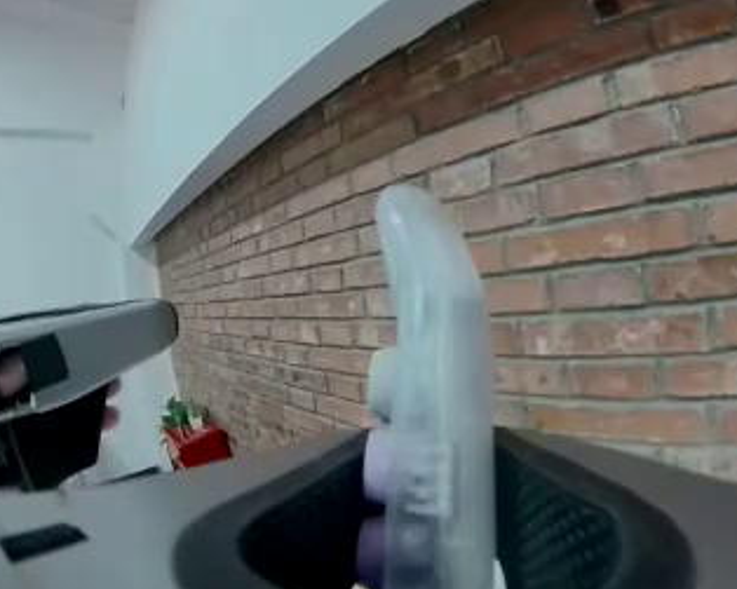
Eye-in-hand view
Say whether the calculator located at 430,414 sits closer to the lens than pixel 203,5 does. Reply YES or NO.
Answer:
YES.
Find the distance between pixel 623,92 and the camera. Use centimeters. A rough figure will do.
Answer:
The depth is 30 centimeters.
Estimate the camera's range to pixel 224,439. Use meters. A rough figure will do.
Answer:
I'd say 1.42 meters.
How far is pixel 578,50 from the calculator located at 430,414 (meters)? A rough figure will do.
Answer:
I'd say 0.46 meters.
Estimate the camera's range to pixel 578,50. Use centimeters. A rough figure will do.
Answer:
Roughly 32 centimeters from the viewpoint.
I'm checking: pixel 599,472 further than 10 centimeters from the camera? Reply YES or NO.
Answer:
NO.
